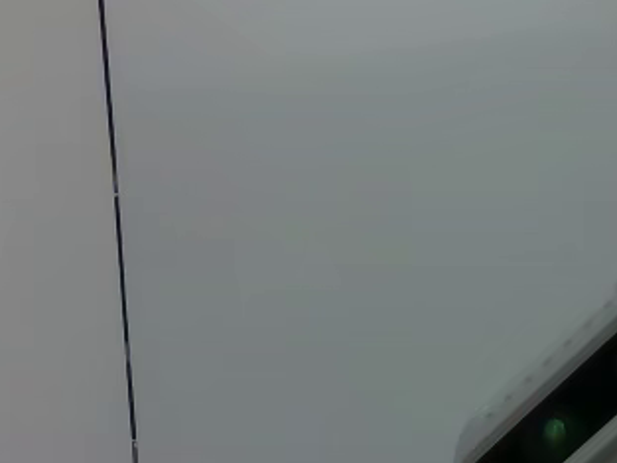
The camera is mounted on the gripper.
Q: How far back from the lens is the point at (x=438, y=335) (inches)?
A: ~33.0 inches
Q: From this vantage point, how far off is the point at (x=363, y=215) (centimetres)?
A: ~87.6 centimetres
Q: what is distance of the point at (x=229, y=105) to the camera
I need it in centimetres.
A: ~92.9 centimetres
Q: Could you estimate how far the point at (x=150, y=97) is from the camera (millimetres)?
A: ~950 millimetres
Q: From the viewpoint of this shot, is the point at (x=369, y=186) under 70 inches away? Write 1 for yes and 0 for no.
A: 1
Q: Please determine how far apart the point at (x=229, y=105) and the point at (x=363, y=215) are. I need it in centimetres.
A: ~14.3 centimetres
